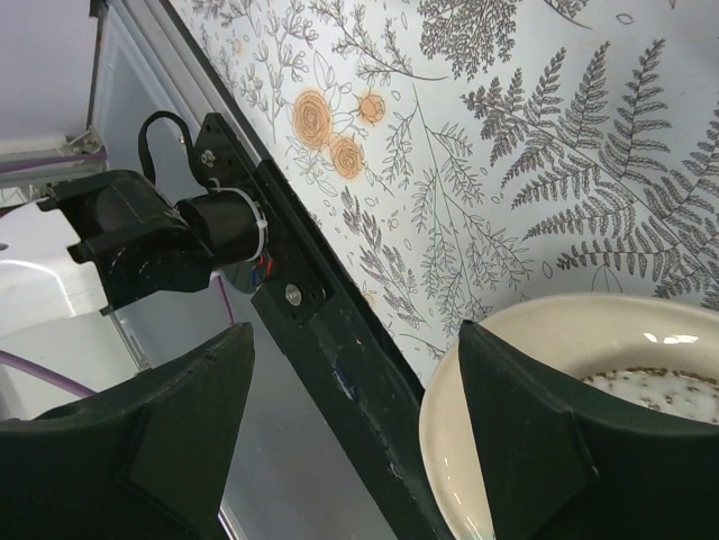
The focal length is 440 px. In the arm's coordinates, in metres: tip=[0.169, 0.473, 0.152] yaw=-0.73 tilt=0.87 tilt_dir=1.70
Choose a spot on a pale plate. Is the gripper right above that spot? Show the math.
Pale plate: at (582, 334)
Spot straight below the gripper: (518, 249)
Offset right in the picture ≈ 0.052 m
Offset up in the picture ≈ -0.014 m
Picture right, in the arm's axes = (cos(yaw), sin(yaw)) = (cos(-0.73), sin(-0.73)) = (0.745, -0.667)
Picture up, in the arm's axes = (-sin(yaw), cos(yaw)) = (0.667, 0.745)
Move = offset right * picture right + offset up * picture up = 0.052 * (0.745, -0.667) + (-0.014) * (0.667, 0.745) = (0.029, -0.045) m
Goal = tip + move = (0.169, 0.473) + (0.029, -0.045) = (0.198, 0.428) m
Distance to move = sqrt(0.029^2 + (-0.045)^2) = 0.054 m
Lined up (within 0.02 m)? 0.054 >= 0.02, so no
